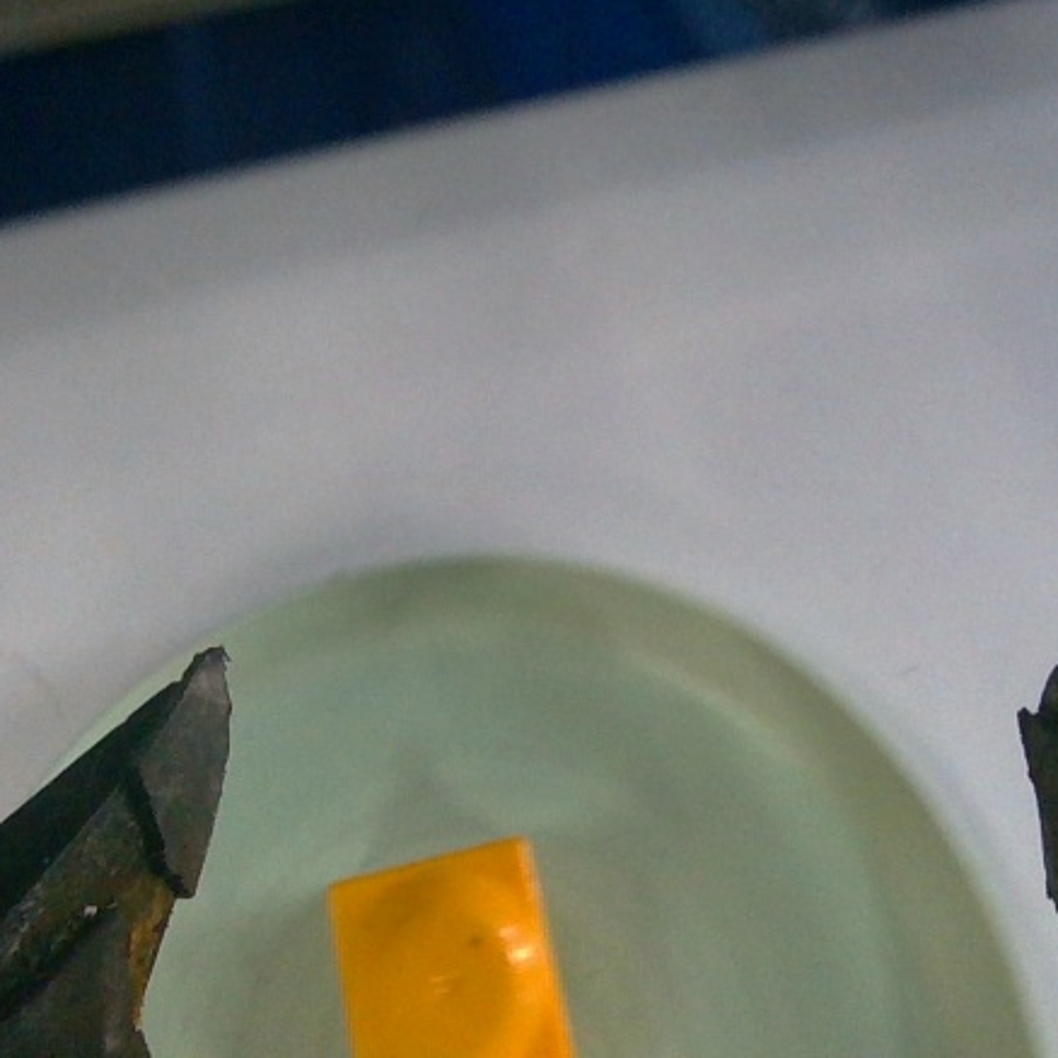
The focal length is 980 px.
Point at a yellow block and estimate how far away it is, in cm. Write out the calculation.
Location: (445, 955)
Edge pixels: (341, 980), (548, 946)
Size in pixels = √((548 − 341)² + (980 − 946)²) = 210 px
Physical size ≈ 2.6 cm
Depth = focal length × physical size ÷ size in pixels = 980 × 2.6 ÷ 210 = 12.1 cm
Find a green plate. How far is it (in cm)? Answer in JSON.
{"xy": [757, 890], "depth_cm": 18.0}
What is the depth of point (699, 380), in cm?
23.0
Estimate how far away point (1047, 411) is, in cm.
23.1
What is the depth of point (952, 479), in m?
0.222
